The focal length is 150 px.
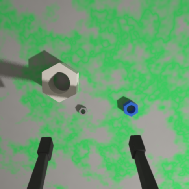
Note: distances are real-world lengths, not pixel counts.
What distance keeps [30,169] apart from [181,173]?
0.211 m

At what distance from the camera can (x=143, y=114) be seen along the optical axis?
19.2 centimetres

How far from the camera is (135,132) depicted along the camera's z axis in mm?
198

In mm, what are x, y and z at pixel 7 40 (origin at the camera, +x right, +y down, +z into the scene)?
(-104, -64, 174)

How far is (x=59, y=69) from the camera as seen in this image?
16.1 cm

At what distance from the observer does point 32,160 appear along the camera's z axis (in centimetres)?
20.8

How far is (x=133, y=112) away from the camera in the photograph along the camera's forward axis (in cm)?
18.4

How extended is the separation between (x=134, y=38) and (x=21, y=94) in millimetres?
154

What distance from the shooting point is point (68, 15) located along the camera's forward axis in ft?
0.552

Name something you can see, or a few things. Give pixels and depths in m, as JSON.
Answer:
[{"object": "nut", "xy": [132, 111], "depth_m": 0.187}]

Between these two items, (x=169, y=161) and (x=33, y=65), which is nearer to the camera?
(x=33, y=65)

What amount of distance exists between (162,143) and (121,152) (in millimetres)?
55

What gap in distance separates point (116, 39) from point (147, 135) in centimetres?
12.6

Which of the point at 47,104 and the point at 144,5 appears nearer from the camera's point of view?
the point at 144,5

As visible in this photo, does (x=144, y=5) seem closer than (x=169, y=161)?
Yes

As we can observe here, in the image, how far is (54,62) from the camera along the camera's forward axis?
0.588ft

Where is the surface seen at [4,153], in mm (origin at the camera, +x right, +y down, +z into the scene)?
(-127, 84, 206)

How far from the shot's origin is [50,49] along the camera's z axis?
0.176 metres
